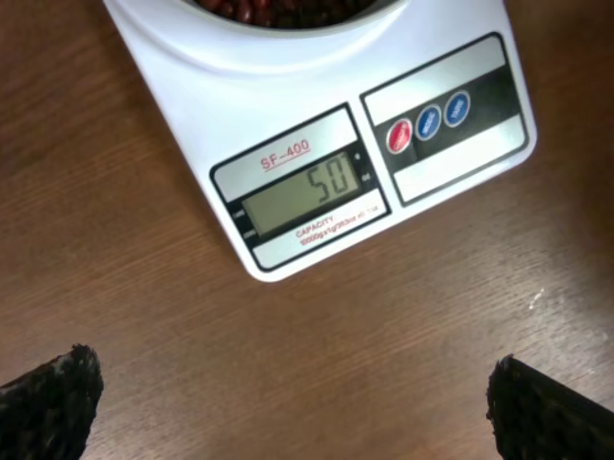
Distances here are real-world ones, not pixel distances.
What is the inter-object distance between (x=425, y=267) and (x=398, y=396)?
75 millimetres

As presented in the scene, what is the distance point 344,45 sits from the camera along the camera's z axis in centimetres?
16.9

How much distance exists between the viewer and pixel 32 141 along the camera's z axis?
0.191 meters

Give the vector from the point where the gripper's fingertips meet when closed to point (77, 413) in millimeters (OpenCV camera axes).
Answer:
(-49, 7, -4)

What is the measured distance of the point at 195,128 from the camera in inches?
6.84

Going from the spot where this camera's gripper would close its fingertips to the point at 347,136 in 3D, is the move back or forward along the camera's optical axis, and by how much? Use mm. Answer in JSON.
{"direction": "forward", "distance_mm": 88}

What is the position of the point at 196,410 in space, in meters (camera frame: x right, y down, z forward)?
(-0.059, 0.097, 0.220)

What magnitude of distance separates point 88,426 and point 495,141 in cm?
19.1

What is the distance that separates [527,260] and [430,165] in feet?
0.272

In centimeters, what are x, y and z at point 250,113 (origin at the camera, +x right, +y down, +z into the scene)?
(-2.4, -4.9, 17.5)

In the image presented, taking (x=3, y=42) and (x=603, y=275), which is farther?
(x=603, y=275)

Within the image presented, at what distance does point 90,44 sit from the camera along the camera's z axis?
0.186 m

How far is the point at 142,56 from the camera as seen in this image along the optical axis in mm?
166

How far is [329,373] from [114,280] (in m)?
0.122

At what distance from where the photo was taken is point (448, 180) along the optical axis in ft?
0.643

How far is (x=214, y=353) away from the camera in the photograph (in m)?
0.216

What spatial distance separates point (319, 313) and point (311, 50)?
0.127m

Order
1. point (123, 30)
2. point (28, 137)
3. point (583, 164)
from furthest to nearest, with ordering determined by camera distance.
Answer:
point (583, 164) > point (28, 137) > point (123, 30)

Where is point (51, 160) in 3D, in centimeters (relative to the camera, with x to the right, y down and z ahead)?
(-12.0, -3.3, 19.3)

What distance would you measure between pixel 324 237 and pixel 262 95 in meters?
0.069

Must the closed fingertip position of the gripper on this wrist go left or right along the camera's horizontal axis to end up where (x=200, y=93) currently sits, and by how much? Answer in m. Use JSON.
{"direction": "left", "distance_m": 0.042}

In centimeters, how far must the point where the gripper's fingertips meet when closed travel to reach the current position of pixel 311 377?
13.6

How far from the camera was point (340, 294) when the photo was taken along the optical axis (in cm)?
21.7

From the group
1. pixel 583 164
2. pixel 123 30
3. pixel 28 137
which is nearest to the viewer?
pixel 123 30

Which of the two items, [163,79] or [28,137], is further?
[28,137]

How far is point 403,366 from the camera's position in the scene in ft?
0.746

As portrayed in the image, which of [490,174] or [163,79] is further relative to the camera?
[490,174]
